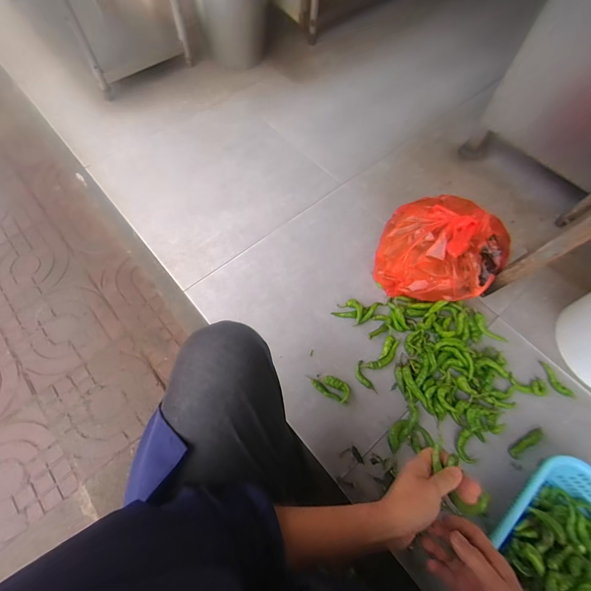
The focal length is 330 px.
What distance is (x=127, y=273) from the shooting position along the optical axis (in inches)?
36.25

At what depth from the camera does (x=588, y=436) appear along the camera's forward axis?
68.6cm

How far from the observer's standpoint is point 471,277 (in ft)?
2.43

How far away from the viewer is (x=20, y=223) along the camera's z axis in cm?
100.9

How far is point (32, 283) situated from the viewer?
920 mm

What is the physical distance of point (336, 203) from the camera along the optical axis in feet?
3.22

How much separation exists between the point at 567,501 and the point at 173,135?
139.9cm

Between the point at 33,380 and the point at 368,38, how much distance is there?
1.68 metres

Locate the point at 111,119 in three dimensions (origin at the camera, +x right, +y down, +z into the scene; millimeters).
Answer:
(-622, -595, 1108)

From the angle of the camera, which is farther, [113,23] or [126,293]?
[113,23]

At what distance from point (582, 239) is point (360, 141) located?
725mm

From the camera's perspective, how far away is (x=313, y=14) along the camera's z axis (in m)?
1.15

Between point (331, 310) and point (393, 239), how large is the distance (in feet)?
0.79

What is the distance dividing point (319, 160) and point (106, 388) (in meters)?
0.89

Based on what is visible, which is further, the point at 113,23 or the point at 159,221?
the point at 113,23

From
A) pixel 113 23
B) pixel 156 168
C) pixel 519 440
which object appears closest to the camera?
pixel 519 440

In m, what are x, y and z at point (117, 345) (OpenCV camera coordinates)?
(-0.464, 0.130, 0.853)

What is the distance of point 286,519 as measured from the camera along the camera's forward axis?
366mm

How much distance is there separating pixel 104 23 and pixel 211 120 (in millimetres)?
836

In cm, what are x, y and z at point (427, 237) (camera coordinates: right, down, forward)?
(31.0, -13.6, 77.2)

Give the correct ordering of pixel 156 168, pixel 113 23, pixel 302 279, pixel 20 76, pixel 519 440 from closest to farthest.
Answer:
1. pixel 519 440
2. pixel 302 279
3. pixel 156 168
4. pixel 20 76
5. pixel 113 23

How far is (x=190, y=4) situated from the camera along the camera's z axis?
1.07m

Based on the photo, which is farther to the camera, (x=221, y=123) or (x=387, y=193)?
(x=221, y=123)
